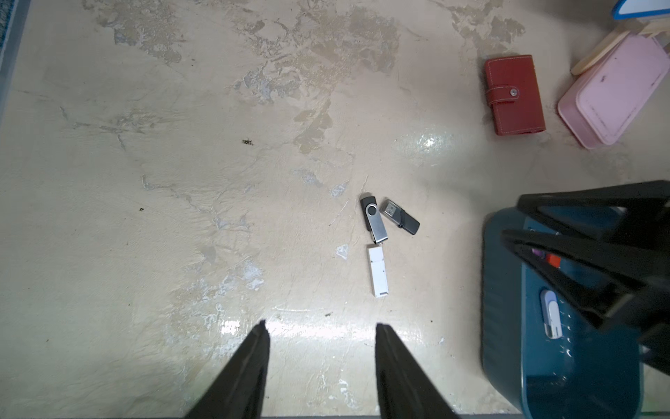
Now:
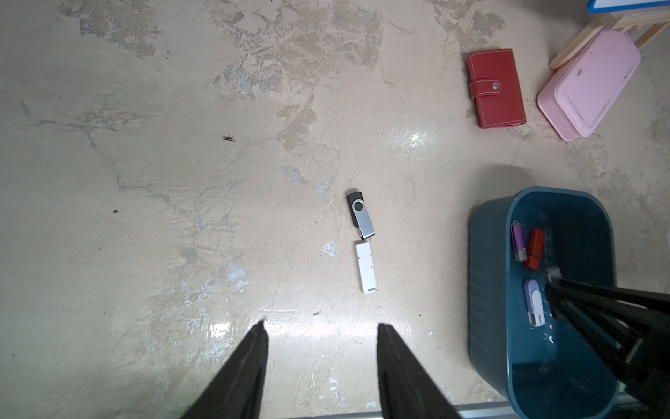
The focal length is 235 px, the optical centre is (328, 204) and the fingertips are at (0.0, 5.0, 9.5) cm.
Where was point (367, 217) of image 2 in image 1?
[380, 221]
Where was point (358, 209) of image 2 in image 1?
[372, 213]
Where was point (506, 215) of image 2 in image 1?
[523, 224]
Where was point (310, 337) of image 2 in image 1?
[322, 338]
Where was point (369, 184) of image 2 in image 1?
[383, 188]
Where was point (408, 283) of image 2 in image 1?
[420, 289]
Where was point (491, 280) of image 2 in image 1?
[506, 289]
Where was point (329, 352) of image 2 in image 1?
[340, 353]
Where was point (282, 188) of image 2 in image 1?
[297, 190]
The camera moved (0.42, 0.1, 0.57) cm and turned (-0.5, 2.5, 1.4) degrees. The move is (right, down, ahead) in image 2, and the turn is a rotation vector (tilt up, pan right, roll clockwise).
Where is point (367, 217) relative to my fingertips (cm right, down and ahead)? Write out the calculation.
Same point in image 1: (380, 221)
Lens distortion: small
With the camera's turn undone = (380, 221) rotated by (0.5, -2.5, -1.4) degrees = (370, 218)
Parallax in x = 370 - 367 = 3 px, too small to triangulate
Estimated depth ≈ 28.4 cm
Right of the camera = (x - centre x) * depth / focal length = (367 - 328) * 28.4 / 235 = 4.7 cm
Down from the camera = (y - centre y) * depth / focal length = (217 - 204) * 28.4 / 235 = 1.6 cm
From the fingertips = (right, down, depth) - fingertips = (4.7, 1.6, 28.4) - (0.0, 5.0, 9.5) = (4.7, -3.4, 18.9) cm
Is that point where the fingertips would close? no
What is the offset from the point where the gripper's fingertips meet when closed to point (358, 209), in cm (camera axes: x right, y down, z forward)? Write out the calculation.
Same point in image 1: (372, 213)
Lens distortion: small
With the camera's turn undone = (372, 213) rotated by (0.5, -2.5, -1.4) degrees = (362, 210)
Parallax in x = 362 - 358 = 4 px, too small to triangulate
Estimated depth ≈ 28.3 cm
Right of the camera = (x - centre x) * depth / focal length = (358 - 328) * 28.3 / 235 = 3.6 cm
Down from the camera = (y - centre y) * depth / focal length = (209 - 204) * 28.3 / 235 = 0.6 cm
From the fingertips = (right, down, depth) - fingertips = (3.6, 0.6, 28.3) - (0.0, 5.0, 9.5) = (3.6, -4.4, 18.8) cm
Is that point where the fingertips would close? no
